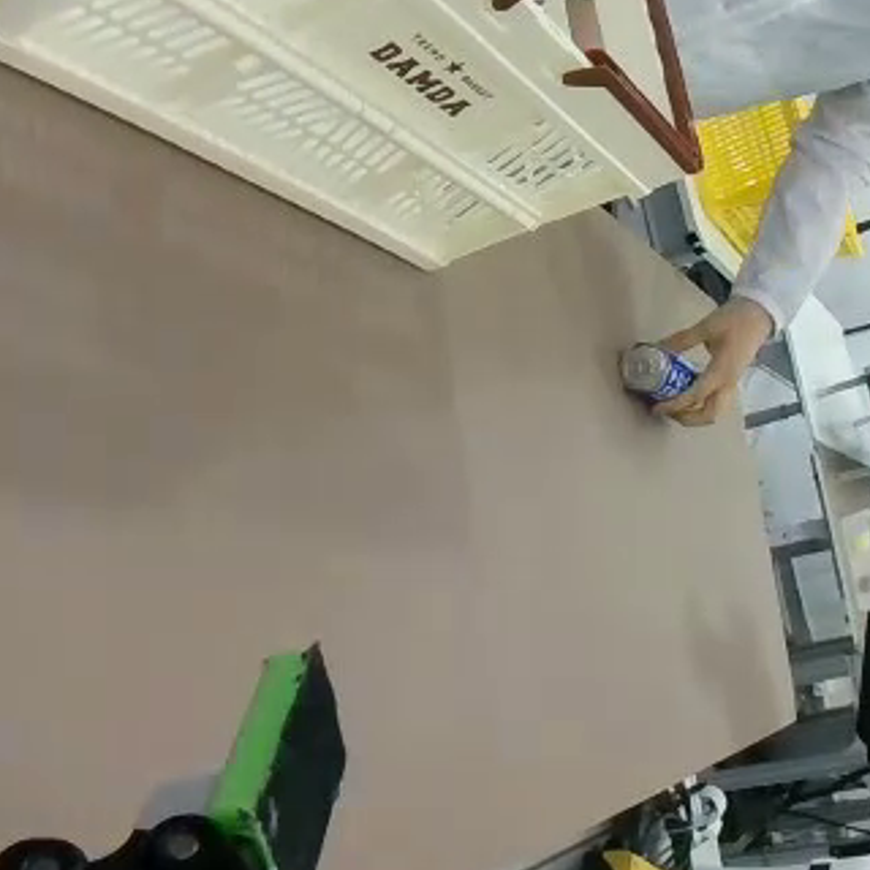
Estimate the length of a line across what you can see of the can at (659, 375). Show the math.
Real size ≈ 7.0 cm
Edges: (621, 356), (684, 388)
Size in the image = sqrt((684 - 621)^2 + (388 - 356)^2) = 71 px
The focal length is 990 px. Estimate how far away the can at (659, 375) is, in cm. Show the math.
Distance from the camera = focal length * real size / size in the image = 990 * 7.0 / 71 = 97.6 cm
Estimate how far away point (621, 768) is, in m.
0.744
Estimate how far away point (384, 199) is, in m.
0.572
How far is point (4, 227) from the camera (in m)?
0.372
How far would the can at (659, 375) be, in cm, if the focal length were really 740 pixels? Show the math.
Distance from the camera = focal length * real size / size in the image = 740 * 7.0 / 71 = 73.0 cm
